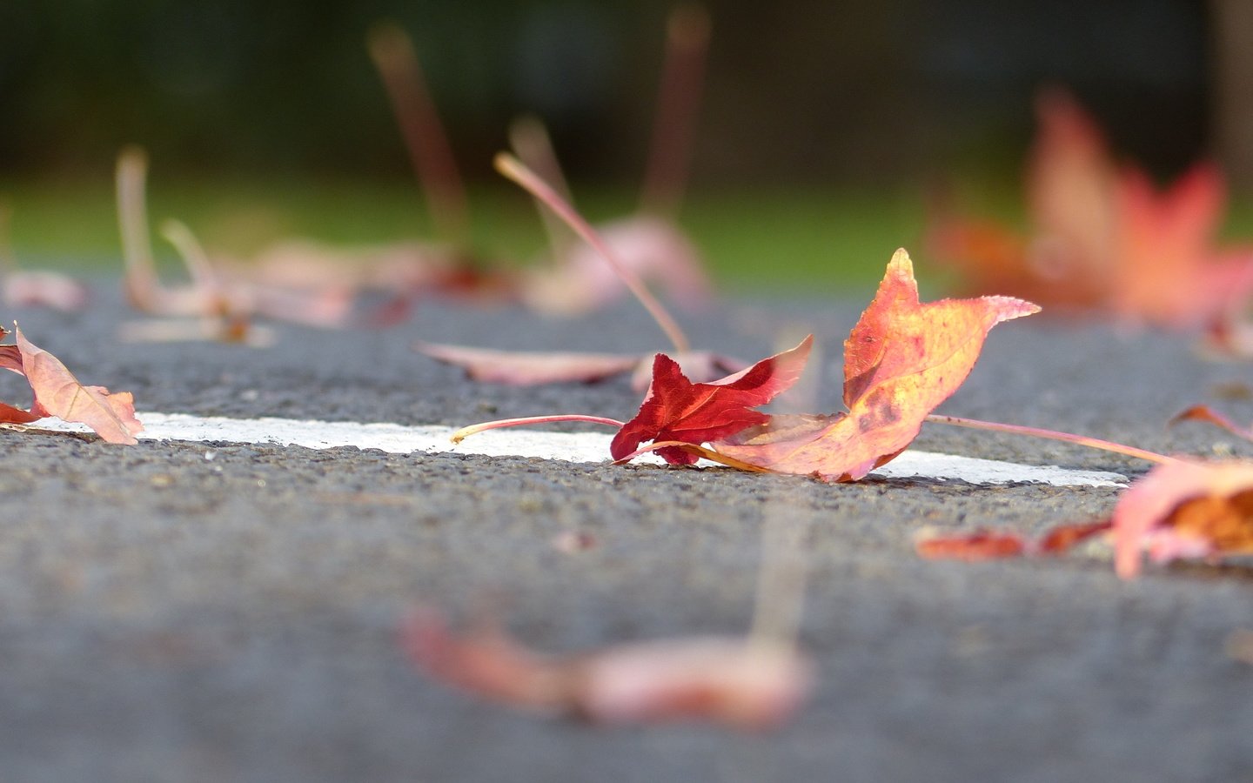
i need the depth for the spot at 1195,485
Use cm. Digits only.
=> 55.0
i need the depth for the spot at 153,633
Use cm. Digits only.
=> 49.5
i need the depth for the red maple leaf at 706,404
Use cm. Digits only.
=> 66.0
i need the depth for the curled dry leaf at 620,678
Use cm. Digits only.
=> 46.9
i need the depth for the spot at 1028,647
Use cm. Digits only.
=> 51.2
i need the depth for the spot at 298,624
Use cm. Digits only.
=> 50.4
